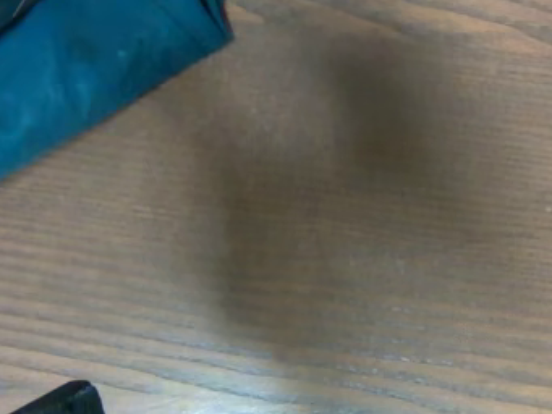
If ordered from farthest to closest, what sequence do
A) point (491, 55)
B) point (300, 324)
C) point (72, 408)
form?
point (491, 55)
point (300, 324)
point (72, 408)

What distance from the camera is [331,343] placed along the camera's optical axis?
234mm

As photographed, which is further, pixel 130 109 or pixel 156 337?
pixel 130 109

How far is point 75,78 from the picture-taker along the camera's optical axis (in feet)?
0.754

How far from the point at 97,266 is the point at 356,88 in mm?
148

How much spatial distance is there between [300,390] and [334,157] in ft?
0.357

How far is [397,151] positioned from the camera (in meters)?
0.252

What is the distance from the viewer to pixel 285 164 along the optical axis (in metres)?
0.255

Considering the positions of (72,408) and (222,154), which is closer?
(72,408)

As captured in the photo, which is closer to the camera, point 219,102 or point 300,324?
point 300,324

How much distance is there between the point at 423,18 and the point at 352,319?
0.158 metres

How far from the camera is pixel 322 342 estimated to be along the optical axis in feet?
0.771

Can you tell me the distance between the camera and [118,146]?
0.262 metres

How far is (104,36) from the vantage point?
0.759ft

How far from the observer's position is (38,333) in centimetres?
24.5

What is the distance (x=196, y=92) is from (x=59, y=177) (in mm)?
74

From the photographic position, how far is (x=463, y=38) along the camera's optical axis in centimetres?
26.3

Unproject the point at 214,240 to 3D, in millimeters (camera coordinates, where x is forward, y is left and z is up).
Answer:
(249, 27, -15)

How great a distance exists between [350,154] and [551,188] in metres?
0.100

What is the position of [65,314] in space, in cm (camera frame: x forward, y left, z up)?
(24.6, 9.1, -4.8)

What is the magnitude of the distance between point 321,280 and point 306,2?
0.143 metres

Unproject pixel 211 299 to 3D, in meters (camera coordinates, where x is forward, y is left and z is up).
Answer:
(0.243, 0.028, -0.042)

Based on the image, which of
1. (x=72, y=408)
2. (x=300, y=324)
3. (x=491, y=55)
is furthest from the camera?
(x=491, y=55)
